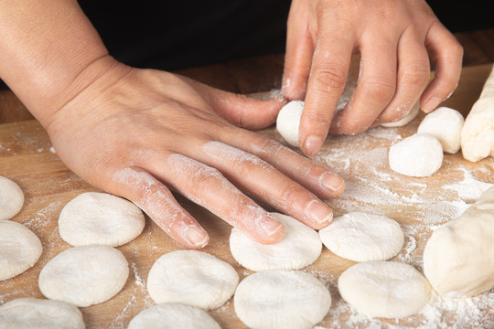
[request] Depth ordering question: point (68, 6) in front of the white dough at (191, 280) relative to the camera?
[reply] No.
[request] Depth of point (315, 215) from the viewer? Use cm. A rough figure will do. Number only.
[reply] 53
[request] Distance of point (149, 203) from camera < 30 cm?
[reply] No.
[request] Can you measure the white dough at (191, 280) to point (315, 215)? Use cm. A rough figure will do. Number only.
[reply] 10
